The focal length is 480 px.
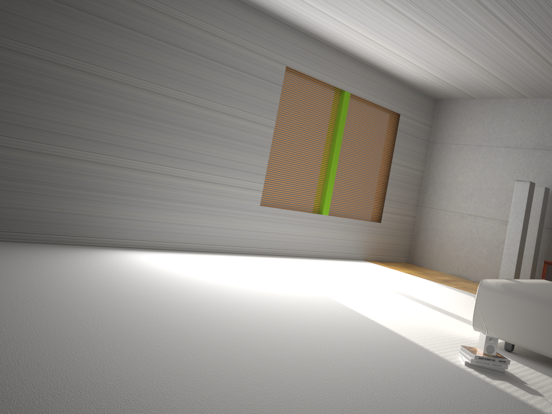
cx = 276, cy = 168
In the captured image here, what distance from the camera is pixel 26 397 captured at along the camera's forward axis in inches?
72.3

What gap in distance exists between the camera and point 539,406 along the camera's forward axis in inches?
109

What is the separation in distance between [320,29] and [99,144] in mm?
3262

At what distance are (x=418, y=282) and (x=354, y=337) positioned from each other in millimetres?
3547

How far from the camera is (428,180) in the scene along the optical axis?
29.3 ft

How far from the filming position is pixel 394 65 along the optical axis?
7403 millimetres

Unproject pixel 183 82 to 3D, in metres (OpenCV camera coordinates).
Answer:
(-1.06, -0.99, 5.47)

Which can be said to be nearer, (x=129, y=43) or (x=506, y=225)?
(x=129, y=43)

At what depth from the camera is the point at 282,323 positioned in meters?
3.47

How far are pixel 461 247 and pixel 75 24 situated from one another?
6.90m

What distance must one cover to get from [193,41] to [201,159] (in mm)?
1381

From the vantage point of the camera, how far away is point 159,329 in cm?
287

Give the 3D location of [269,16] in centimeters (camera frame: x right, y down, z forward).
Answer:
(-8, -199, 621)

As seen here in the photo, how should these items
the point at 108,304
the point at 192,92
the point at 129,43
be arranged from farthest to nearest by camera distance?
1. the point at 192,92
2. the point at 129,43
3. the point at 108,304

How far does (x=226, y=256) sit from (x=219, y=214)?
21.1 inches

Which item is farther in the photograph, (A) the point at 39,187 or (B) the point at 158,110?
(B) the point at 158,110

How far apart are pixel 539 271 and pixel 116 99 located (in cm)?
658

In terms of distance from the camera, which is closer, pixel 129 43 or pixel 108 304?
pixel 108 304

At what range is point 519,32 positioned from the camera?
530 centimetres

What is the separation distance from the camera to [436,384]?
2815 mm

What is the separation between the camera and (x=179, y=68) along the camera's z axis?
5.42 metres

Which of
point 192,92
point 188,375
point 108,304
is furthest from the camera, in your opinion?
point 192,92

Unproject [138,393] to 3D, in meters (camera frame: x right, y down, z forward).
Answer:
(-0.59, 0.96, 2.03)
